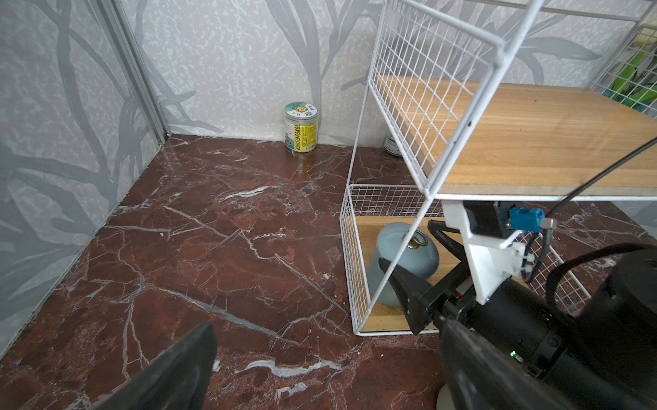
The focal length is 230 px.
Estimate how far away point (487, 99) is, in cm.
10.7
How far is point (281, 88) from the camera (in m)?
0.551
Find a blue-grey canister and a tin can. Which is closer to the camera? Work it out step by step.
Blue-grey canister: at (418, 259), depth ≈ 27.9 cm
Tin can: at (299, 111), depth ≈ 53.4 cm
Depths: 27.9 < 53.4
Closer: blue-grey canister
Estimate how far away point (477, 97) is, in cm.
10.9
